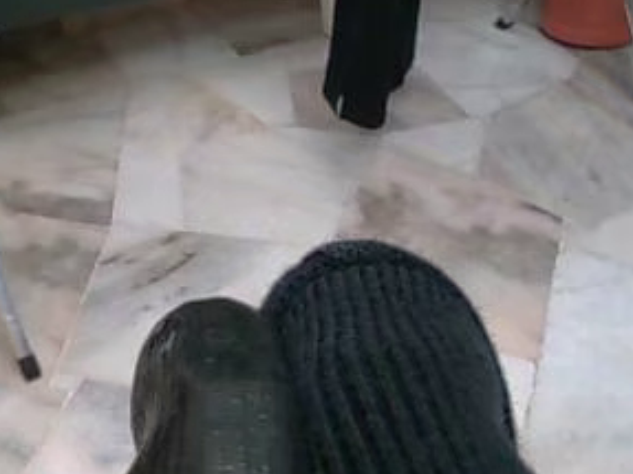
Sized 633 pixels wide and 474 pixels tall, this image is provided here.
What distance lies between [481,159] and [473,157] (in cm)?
1.5

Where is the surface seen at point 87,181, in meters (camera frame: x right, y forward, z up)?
(-0.374, 1.431, 0.089)

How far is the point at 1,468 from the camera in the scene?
1.00m

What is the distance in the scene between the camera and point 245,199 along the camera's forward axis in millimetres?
1368

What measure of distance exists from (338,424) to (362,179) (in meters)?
1.31

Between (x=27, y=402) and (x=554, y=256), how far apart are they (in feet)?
2.33

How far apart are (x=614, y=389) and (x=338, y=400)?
1.04m

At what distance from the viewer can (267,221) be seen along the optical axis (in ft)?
4.33

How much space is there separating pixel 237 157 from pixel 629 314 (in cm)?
64.2

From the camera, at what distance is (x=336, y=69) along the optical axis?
1317mm

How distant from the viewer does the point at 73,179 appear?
1438mm

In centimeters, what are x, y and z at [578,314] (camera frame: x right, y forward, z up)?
(32.2, 114.3, -9.7)

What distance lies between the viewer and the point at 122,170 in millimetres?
1447

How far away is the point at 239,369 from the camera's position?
7.8cm

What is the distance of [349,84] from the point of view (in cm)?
131.7

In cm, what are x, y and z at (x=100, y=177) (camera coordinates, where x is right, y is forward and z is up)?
(-35.3, 143.4, 9.7)

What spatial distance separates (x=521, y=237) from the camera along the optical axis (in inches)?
49.59

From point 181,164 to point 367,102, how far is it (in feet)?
1.07

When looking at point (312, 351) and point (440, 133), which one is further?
point (440, 133)
